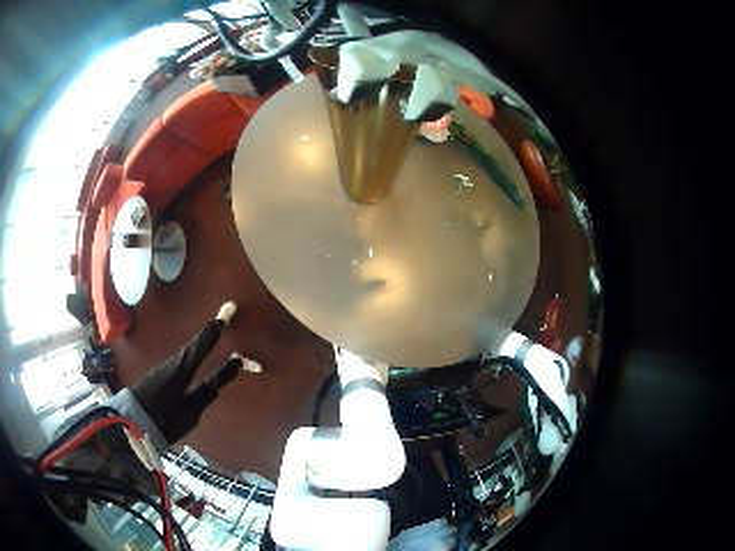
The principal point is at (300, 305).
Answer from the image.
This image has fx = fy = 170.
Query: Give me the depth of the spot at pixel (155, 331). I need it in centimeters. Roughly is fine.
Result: Around 171 cm.
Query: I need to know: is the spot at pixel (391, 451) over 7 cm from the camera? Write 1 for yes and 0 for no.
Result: 1
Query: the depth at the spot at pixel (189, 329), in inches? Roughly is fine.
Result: Depth: 60 in.
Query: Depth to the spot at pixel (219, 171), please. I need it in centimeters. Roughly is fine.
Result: Close to 117 cm.
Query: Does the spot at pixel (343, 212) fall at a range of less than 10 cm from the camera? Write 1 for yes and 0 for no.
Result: 0
